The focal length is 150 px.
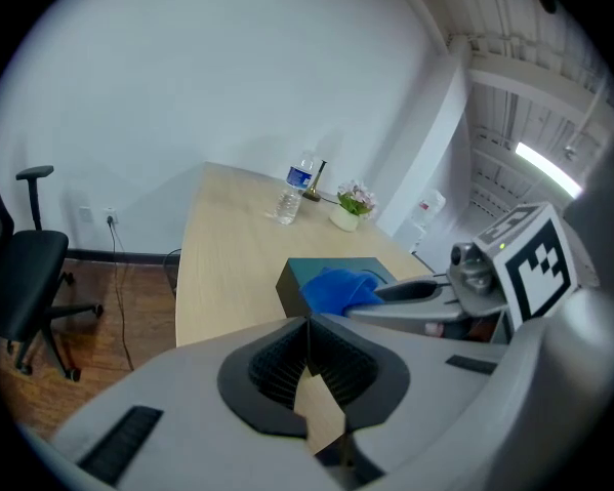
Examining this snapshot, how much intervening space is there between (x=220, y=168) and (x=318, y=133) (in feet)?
2.029

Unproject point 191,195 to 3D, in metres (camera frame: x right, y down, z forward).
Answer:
(-0.651, -0.277, 0.723)

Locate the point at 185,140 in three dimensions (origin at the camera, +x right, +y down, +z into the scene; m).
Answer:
(-0.599, -0.506, 0.545)

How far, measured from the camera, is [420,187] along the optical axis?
1349 mm

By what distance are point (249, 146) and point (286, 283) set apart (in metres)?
0.823

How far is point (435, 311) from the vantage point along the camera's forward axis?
0.290 ft

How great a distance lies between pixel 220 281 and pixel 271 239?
17.3cm

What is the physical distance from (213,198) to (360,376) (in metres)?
0.503

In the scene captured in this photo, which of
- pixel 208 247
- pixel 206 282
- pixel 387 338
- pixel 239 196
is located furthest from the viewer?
pixel 239 196

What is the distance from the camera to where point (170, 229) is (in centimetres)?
76.3

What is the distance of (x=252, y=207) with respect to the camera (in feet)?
1.511

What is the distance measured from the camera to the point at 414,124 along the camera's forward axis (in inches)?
37.69

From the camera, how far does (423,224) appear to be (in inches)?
65.76

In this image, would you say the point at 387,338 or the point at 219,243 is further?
the point at 219,243

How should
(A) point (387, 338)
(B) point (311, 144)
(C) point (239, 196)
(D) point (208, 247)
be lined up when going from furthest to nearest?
(B) point (311, 144) > (C) point (239, 196) > (D) point (208, 247) > (A) point (387, 338)

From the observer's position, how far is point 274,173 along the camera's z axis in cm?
88.8

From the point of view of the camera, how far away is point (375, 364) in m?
0.052

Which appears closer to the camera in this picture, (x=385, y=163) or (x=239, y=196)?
(x=239, y=196)

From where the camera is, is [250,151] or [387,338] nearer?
[387,338]

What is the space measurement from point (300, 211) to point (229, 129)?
58.2 centimetres

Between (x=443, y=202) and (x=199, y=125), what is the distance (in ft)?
7.888

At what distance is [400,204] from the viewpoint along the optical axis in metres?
1.368

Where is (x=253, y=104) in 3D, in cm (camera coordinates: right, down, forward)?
(-27.0, -71.0, 58.2)
